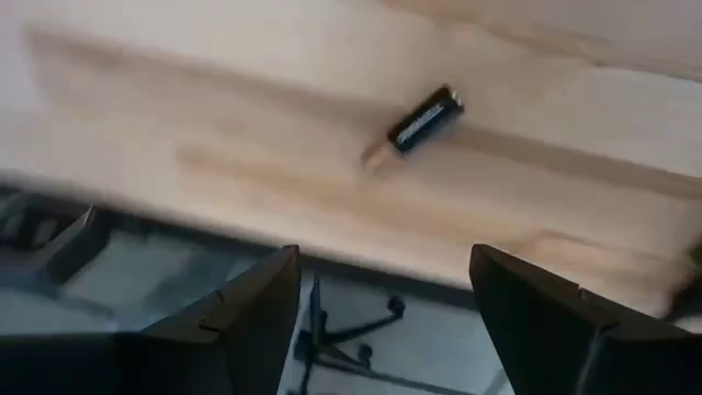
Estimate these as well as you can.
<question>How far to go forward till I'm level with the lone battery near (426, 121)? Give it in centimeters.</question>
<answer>6.1 centimeters</answer>
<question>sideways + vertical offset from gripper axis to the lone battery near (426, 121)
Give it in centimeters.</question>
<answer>1.8 centimeters right, then 3.4 centimeters up</answer>
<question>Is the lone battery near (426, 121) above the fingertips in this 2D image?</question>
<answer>yes</answer>
